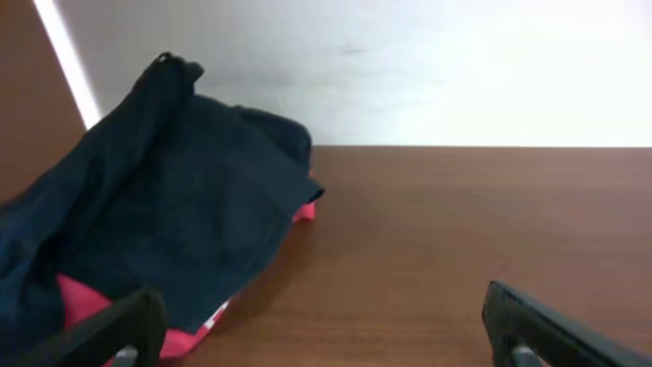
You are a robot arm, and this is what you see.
- depth excess of the point at (410, 227) over the clothes at (174, 204): 8.8 centimeters
- distance between the point at (619, 245) and the red shirt at (88, 300): 51.7 centimeters
- the point at (440, 100) distance from lens: 57.3 centimeters
